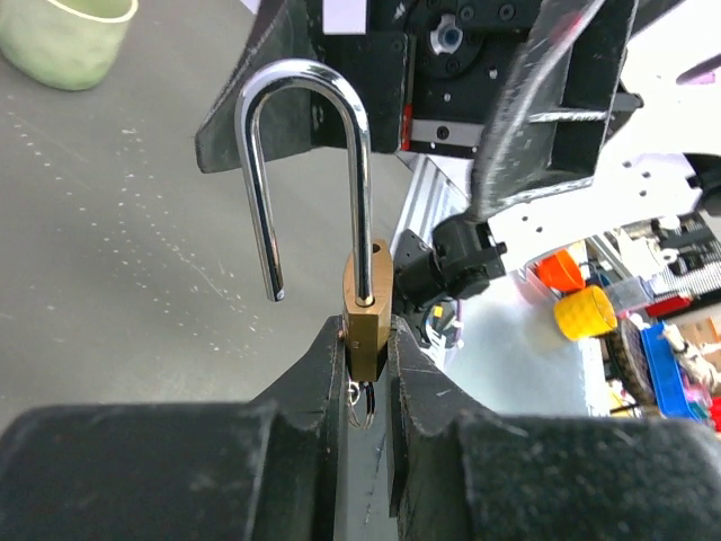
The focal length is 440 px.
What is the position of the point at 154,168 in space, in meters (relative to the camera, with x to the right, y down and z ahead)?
(-0.201, -0.098, 0.416)

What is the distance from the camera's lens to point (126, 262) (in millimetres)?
360

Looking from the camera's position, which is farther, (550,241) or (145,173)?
(550,241)

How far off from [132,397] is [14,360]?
7.7cm

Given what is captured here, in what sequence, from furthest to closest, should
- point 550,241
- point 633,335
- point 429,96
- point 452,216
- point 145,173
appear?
point 633,335
point 452,216
point 550,241
point 145,173
point 429,96

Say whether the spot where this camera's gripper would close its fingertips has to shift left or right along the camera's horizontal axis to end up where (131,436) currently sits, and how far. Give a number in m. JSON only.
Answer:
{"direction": "left", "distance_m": 0.019}

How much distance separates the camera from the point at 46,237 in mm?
327

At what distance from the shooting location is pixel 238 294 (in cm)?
42.0

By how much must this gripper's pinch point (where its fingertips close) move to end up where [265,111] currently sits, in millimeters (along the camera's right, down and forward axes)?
(-40, -81, 22)

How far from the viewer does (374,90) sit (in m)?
0.19

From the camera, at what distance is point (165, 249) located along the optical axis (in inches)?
15.29

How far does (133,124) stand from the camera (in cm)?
41.9

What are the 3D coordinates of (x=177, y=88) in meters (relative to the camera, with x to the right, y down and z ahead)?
(-0.206, -0.199, 0.475)

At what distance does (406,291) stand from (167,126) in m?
0.33

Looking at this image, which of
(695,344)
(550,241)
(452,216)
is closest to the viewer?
(550,241)

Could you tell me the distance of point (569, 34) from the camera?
0.12 metres

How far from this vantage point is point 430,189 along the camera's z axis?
76.1 cm

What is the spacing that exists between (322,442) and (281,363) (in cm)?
37.0

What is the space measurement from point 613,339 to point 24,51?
1721 millimetres

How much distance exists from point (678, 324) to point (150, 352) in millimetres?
4623

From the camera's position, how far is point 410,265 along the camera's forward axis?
22.25 inches

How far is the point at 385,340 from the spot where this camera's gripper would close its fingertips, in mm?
26

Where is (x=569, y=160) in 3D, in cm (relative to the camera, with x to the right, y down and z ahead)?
(7.2, -3.9, 15.5)

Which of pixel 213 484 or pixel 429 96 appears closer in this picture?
pixel 213 484

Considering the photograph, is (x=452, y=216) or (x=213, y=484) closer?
(x=213, y=484)

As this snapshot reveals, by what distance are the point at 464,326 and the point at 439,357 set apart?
0.09 metres

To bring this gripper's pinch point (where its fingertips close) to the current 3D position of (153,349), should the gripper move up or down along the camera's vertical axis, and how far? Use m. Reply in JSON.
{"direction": "down", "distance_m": 0.043}
